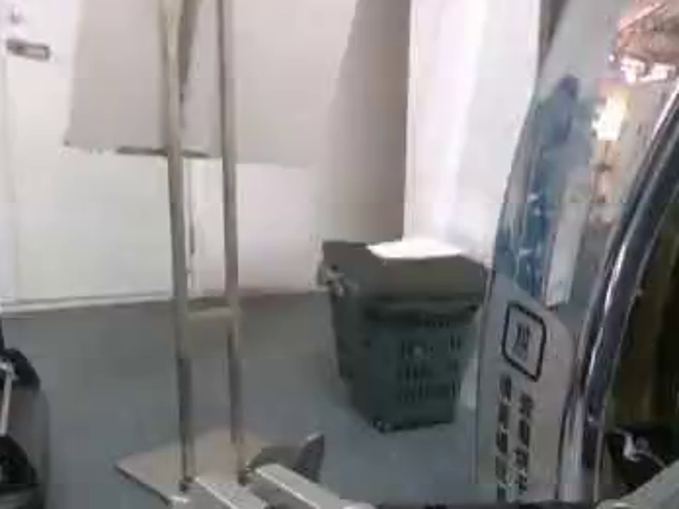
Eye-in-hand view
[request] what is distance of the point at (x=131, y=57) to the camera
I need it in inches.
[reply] 51.8in
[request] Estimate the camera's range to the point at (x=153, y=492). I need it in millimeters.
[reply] 1255mm
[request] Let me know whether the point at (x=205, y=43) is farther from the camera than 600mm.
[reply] Yep
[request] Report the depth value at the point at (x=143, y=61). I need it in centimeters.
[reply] 132.6cm
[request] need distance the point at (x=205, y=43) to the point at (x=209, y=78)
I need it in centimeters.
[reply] 6.9cm
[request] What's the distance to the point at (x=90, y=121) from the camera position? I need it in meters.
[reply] 1.315m
